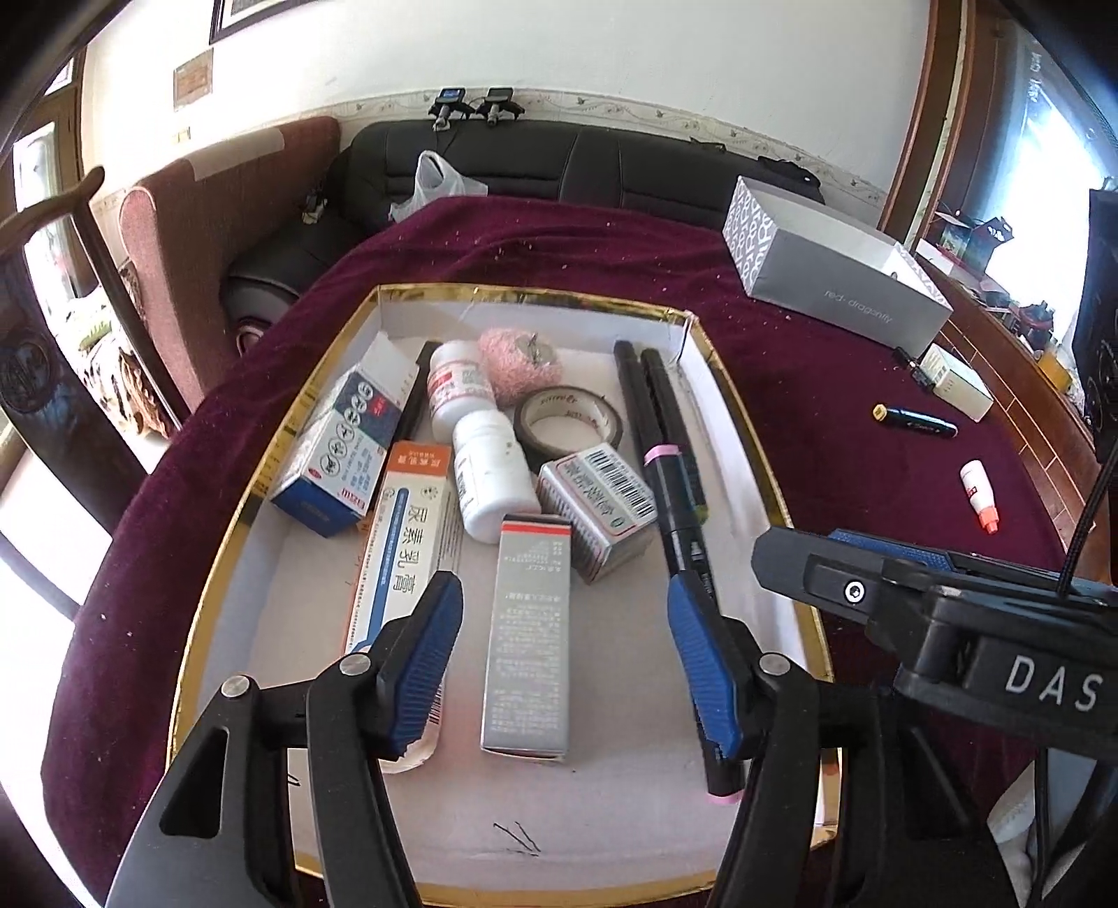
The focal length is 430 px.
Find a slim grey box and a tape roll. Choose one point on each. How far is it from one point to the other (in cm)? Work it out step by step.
Slim grey box: pixel (528, 636), depth ≈ 13.6 cm
Tape roll: pixel (570, 427), depth ≈ 23.5 cm
Offset in the image plane ≈ 8.2 cm
Depth offset = 23.5 - 13.6 = 9.9 cm
Straight-line distance = √(offset in the image plane² + depth offset²) = √(8.2² + 9.9²) = 12.9 cm
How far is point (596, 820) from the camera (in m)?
0.117
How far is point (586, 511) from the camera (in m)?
0.163
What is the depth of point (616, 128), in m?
1.169
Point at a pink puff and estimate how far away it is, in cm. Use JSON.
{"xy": [518, 357], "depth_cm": 23.5}
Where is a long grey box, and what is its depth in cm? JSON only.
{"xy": [839, 280], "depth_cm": 36.6}
